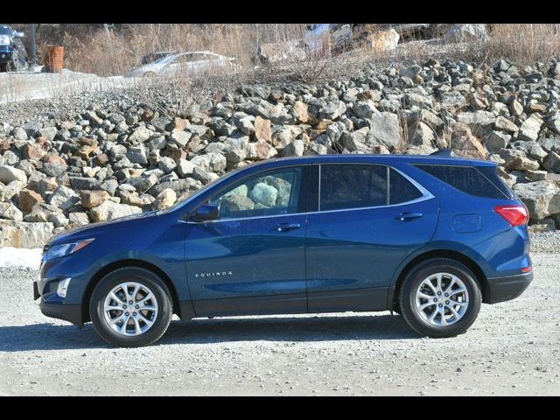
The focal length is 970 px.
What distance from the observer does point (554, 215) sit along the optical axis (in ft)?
52.9

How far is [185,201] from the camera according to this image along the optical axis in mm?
8688

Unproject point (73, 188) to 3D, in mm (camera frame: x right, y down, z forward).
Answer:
(-3722, -386, 17375)

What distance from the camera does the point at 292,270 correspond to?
841 centimetres

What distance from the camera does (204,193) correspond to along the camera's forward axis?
862 cm

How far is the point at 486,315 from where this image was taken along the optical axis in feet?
31.8

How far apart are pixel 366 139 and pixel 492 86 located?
5492 mm

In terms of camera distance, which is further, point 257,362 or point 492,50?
point 492,50

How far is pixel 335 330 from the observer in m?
9.13

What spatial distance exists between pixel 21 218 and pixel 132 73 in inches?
425

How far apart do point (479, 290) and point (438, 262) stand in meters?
0.43

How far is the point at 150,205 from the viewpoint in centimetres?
1650

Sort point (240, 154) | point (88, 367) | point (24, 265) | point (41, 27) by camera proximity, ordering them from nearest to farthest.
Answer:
point (88, 367)
point (24, 265)
point (240, 154)
point (41, 27)

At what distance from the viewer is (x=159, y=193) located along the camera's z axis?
1670 cm

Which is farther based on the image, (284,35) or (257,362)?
(284,35)

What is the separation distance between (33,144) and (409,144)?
7.41 m

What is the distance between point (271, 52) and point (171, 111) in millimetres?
4498

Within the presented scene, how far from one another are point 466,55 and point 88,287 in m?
18.6

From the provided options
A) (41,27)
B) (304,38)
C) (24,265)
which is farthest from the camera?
(41,27)

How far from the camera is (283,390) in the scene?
266 inches

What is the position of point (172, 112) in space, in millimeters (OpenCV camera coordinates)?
(-2293, -2087, 20672)

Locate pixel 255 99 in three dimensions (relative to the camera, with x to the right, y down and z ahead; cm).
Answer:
(-53, -246, 2144)

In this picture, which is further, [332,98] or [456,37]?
[456,37]
